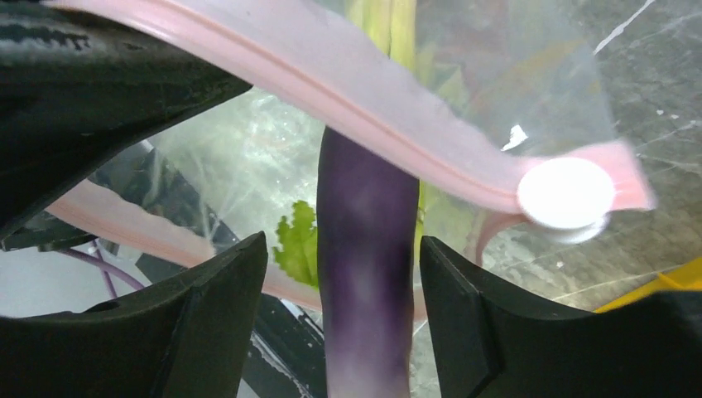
Prompt: Which way in the image, up or down, should the robot move the yellow tray near (680, 279) to put it at the purple eggplant?
Response: Up.

Prompt: Which way across the photo must the purple eggplant be dragged so that it reaches the yellow tray near (680, 279)? Answer right or left.
Response: Right.

Prompt: Tell me: is the yellow tray near (680, 279) closer to or farther from the camera than the purple eggplant?
Response: Farther.

